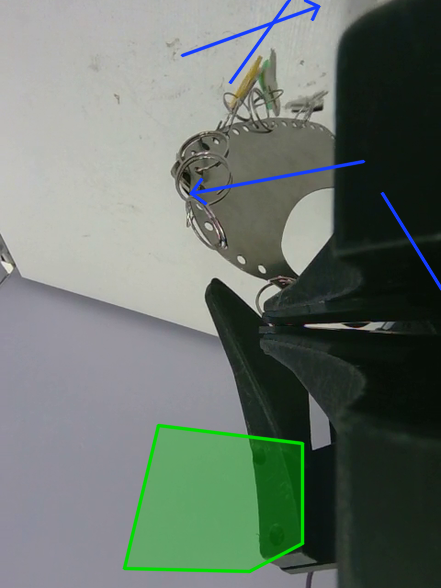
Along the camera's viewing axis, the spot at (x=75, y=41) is 0.430 metres out.
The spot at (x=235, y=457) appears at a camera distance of 0.683 metres.
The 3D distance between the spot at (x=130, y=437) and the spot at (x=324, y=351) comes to 0.675 metres.
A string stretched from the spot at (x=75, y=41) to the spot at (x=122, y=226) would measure 0.260 metres.
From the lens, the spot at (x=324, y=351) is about 0.084 metres away.
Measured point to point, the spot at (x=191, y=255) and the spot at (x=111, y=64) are 0.283 metres apart.
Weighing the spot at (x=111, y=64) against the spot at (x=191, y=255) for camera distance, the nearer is the spot at (x=111, y=64).
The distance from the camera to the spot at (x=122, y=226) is 0.636 metres.
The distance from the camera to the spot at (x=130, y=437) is 0.688 metres.
